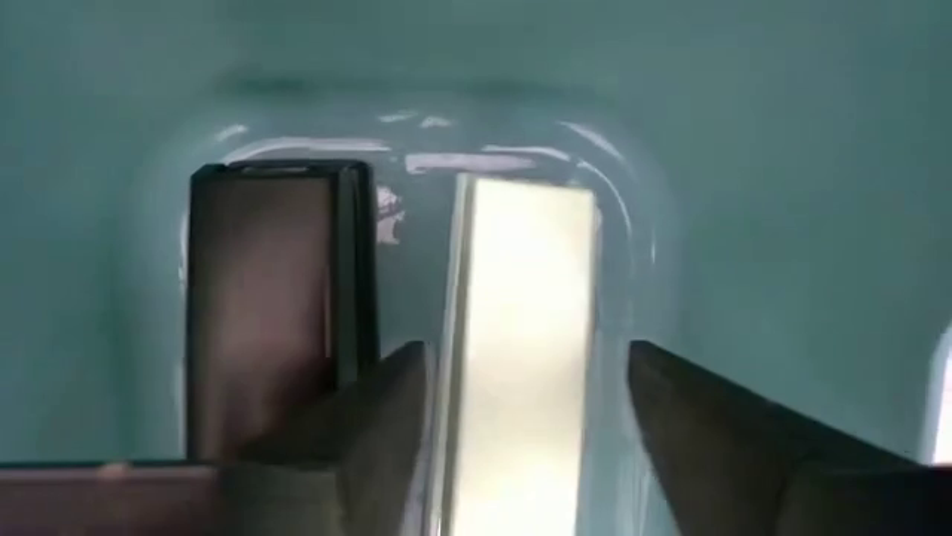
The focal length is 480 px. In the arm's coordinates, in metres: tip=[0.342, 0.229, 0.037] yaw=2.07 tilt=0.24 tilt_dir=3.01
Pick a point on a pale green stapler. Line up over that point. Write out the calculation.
Pale green stapler: at (521, 358)
Going straight down, the gripper lands at: (524, 356)
Error right in the picture ≈ -0.003 m
Error up in the picture ≈ 0.003 m
Picture right, in the arm's axes = (cos(yaw), sin(yaw)) = (cos(2.07), sin(2.07)) = (-0.479, 0.878)
Picture up, in the arm's axes = (-sin(yaw), cos(yaw)) = (-0.878, -0.479)
Move = error right × picture right + error up × picture up = -0.003 × (-0.479, 0.878) + 0.003 × (-0.878, -0.479) = (-0.001, -0.004) m
Target = tip + move = (0.342, 0.229) + (-0.001, -0.004) = (0.341, 0.225) m
Distance to move = √((-0.001)² + (-0.004)²) = 0.004 m
Lined up already (within 0.02 m)? 0.004 < 0.02, so yes
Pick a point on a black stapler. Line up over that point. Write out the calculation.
Black stapler: at (269, 304)
Going straight down, the gripper lands at: (524, 356)
Error right in the picture ≈ -0.054 m
Error up in the picture ≈ 0.014 m
Picture right, in the arm's axes = (cos(yaw), sin(yaw)) = (cos(2.07), sin(2.07)) = (-0.479, 0.878)
Picture up, in the arm's axes = (-sin(yaw), cos(yaw)) = (-0.878, -0.479)
Move = error right × picture right + error up × picture up = -0.054 × (-0.479, 0.878) + 0.014 × (-0.878, -0.479) = (0.014, -0.054) m
Target = tip + move = (0.342, 0.229) + (0.014, -0.054) = (0.356, 0.175) m
Distance to move = √(0.014² + (-0.054)²) = 0.056 m
Lined up already (within 0.02 m)? 0.056 ≥ 0.02, so no
